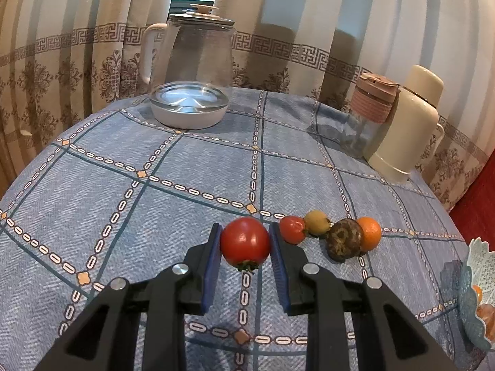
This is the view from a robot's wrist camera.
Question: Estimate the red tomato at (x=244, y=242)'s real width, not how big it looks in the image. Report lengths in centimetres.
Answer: roughly 2.8 centimetres

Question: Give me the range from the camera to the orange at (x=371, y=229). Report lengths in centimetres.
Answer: roughly 18.6 centimetres

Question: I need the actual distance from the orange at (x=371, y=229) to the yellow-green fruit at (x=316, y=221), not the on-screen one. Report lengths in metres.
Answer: roughly 0.062 metres

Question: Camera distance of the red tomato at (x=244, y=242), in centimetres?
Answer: roughly 10.5 centimetres

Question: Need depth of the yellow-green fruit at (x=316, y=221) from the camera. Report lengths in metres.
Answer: roughly 0.202 metres

